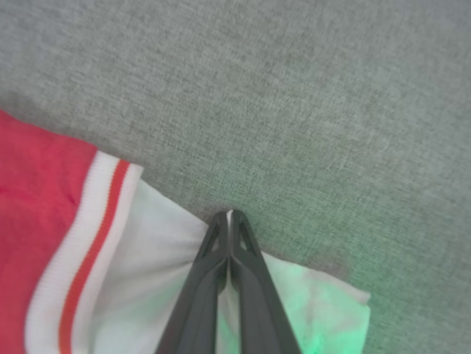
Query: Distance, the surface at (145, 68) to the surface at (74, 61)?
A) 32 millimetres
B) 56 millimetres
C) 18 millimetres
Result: A
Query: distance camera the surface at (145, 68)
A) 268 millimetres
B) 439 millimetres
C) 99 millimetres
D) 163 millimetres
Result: C
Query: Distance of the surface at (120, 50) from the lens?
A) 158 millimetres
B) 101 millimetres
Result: B
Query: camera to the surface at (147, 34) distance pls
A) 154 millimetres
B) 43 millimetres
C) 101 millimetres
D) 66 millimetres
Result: C
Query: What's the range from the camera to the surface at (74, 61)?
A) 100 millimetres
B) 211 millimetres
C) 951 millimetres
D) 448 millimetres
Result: A
